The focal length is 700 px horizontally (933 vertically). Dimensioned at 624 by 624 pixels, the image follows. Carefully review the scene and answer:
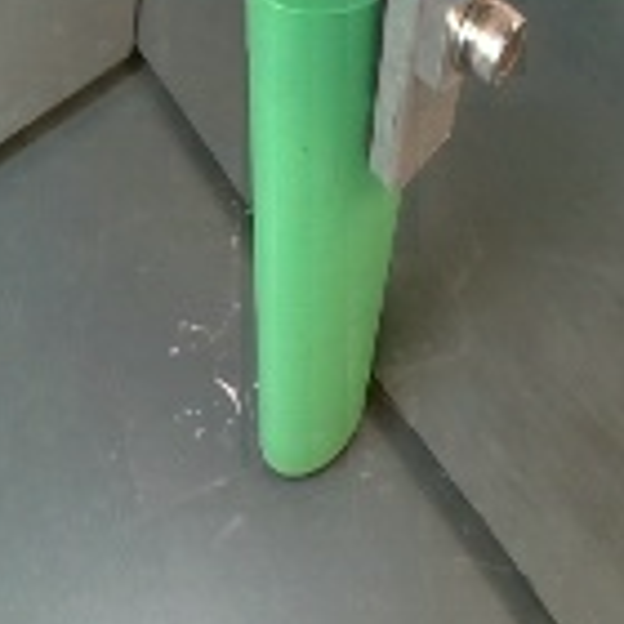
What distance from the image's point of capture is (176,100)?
1.038ft

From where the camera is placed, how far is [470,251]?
0.759ft

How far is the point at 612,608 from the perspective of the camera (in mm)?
210

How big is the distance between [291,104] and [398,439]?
142mm

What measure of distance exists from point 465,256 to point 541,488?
5.9 centimetres

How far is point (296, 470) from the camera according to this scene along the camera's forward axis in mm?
241

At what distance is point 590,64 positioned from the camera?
210mm

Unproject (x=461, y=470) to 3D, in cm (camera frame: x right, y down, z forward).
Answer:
(4.9, 3.8, 23.4)

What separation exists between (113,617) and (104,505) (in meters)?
0.028

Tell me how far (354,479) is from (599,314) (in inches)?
3.59

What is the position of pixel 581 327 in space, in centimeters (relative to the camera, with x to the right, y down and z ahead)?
(8.1, 0.3, 21.3)

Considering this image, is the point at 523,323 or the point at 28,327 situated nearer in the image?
the point at 523,323

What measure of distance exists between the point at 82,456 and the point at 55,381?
0.086 feet

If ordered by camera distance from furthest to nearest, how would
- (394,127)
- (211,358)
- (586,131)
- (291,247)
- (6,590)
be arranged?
(211,358)
(6,590)
(586,131)
(291,247)
(394,127)

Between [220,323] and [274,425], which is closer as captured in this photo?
[274,425]

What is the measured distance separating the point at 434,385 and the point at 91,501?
0.121m

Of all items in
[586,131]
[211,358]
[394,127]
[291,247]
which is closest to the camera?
[394,127]

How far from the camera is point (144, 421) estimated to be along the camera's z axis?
255mm

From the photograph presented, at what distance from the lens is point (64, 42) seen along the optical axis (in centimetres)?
30.2

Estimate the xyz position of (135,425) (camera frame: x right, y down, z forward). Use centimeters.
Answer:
(-6.3, 3.0, 25.4)

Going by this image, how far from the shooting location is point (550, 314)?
0.715 ft

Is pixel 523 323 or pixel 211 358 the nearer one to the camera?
pixel 523 323

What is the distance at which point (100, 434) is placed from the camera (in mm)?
253
